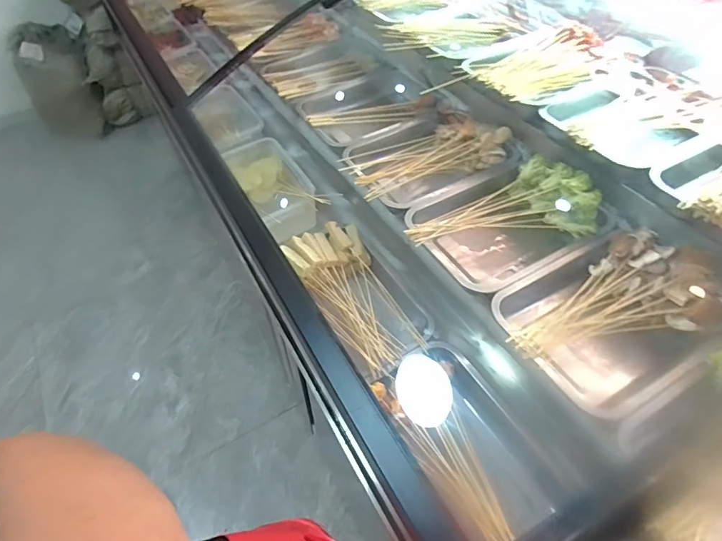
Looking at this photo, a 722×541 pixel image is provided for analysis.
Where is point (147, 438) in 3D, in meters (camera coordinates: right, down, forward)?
(-0.679, 0.533, 1.303)

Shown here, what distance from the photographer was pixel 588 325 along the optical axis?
595 mm

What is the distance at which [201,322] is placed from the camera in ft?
5.29

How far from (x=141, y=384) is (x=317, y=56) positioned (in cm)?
119.3

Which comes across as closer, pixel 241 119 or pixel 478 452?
pixel 478 452

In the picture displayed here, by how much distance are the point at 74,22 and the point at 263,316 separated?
175.2cm

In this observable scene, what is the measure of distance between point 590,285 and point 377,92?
0.70 metres

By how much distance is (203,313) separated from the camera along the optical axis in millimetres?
1637

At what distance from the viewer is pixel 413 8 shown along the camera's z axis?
1012mm

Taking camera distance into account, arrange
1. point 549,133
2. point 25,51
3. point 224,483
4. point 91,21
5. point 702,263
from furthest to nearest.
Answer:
point 25,51 → point 91,21 → point 224,483 → point 549,133 → point 702,263

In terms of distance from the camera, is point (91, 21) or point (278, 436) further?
point (91, 21)

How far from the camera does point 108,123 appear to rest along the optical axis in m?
2.37

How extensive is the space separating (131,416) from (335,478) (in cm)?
69.5

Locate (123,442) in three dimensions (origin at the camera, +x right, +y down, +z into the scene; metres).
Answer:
(-0.745, 0.537, 1.280)

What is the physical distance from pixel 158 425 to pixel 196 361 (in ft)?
0.82

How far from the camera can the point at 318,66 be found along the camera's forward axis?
1110 millimetres

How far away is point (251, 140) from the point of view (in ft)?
3.16

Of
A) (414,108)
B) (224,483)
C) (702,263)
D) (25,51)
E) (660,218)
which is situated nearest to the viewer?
(702,263)

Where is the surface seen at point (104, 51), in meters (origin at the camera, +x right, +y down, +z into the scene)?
(-1.200, -1.023, 1.909)

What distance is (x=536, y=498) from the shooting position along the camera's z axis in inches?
24.58

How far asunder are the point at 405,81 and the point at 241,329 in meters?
1.03

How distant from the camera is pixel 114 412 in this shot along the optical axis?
1373mm

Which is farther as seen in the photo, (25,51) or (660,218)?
(25,51)
